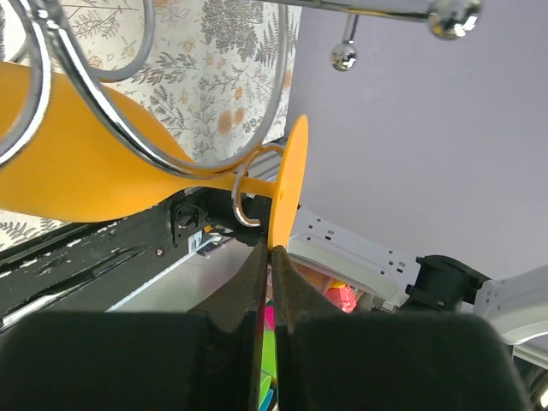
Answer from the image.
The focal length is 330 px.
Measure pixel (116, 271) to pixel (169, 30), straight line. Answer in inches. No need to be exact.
about 12 inches

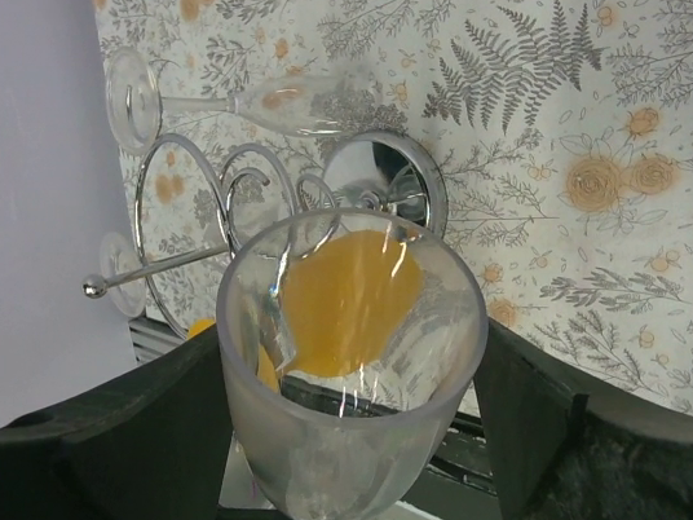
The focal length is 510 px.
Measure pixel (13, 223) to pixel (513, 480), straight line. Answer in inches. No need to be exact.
about 35 inches

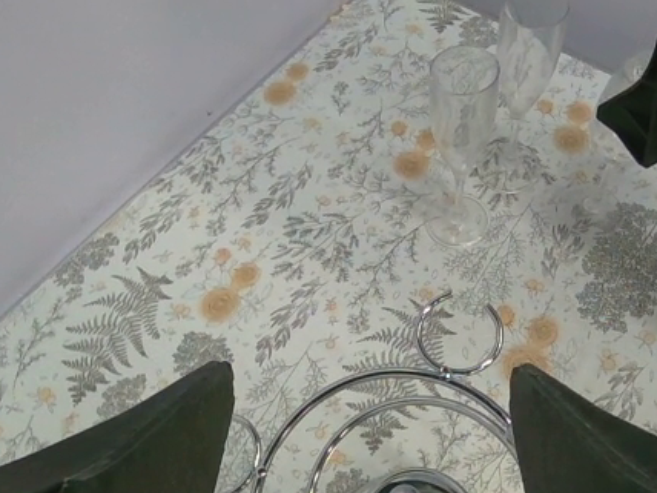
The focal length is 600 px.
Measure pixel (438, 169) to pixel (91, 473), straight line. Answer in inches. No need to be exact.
about 25 inches

